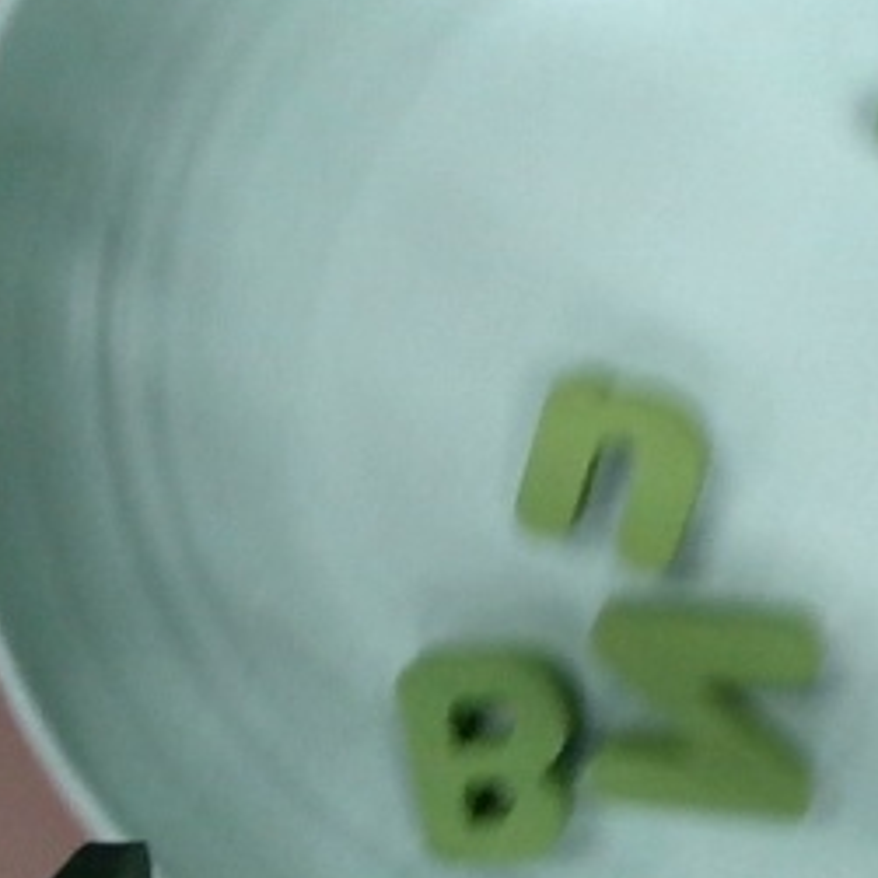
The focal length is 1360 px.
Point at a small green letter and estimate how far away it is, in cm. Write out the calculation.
Location: (484, 715)
Opposite edges: (484, 648), (484, 862)
Size in the image = 862 - 648 = 214 px
Actual size: about 3.0 cm
Distance from the camera = focal length * actual size / size in the image = 1360 * 3.0 / 214 = 19.1 cm
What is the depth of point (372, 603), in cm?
19.5
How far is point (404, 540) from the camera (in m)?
0.192
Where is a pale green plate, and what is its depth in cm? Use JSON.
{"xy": [445, 43], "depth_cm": 17.7}
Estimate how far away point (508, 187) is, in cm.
18.0
